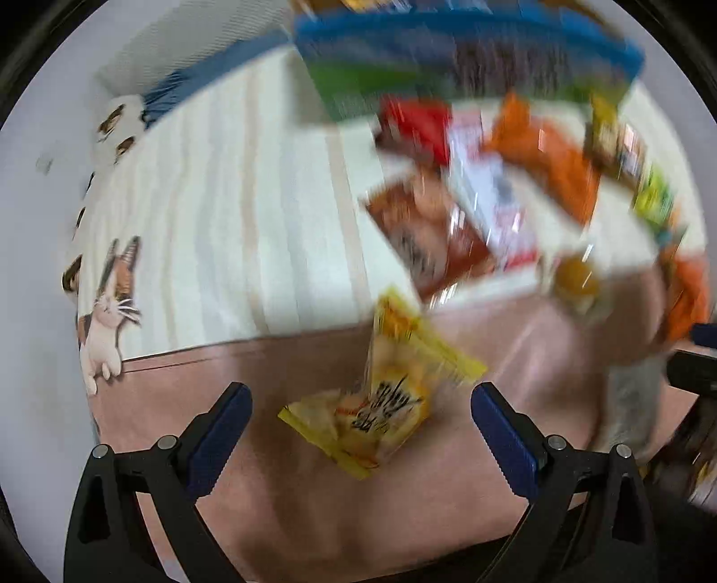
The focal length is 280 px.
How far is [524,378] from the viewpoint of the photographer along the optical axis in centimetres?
16.1

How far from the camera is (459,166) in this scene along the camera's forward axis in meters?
0.172

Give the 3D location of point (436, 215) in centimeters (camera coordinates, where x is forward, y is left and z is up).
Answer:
(17.2, -5.0, 5.8)

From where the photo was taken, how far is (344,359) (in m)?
0.168

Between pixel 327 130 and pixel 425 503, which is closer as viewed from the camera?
pixel 425 503

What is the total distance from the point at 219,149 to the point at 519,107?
10.74 inches

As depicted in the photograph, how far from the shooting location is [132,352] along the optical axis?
177 mm

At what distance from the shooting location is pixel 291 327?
171 millimetres

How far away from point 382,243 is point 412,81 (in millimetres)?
142

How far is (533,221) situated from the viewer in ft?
0.536

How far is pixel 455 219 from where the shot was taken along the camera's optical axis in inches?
6.71

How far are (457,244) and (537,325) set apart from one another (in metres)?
0.080

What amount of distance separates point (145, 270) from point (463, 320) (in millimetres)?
260

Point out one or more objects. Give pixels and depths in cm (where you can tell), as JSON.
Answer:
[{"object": "pink cloth", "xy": [278, 484], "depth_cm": 16.1}, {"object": "cream striped mat", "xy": [224, 224], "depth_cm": 18.8}, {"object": "yellow snack packet", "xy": [385, 399]}]

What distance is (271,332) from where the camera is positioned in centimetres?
17.1

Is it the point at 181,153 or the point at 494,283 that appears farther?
the point at 181,153

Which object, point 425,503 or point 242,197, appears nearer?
point 425,503

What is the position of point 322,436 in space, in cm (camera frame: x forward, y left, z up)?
(16.2, 2.5, -8.6)
